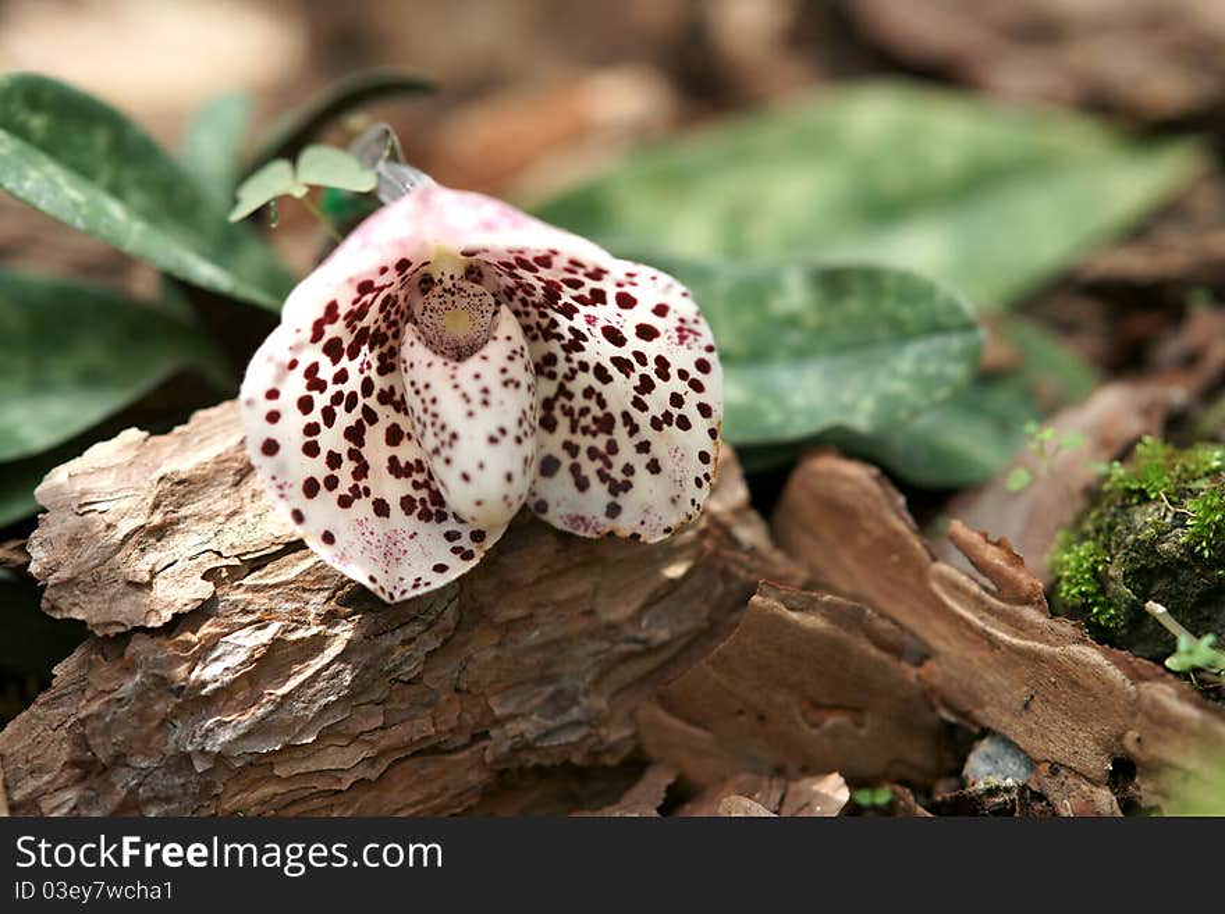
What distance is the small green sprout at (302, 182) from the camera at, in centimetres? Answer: 23
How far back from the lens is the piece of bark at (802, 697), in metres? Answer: 0.23
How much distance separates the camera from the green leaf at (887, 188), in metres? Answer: 0.34
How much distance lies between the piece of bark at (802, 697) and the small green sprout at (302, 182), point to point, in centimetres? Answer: 9
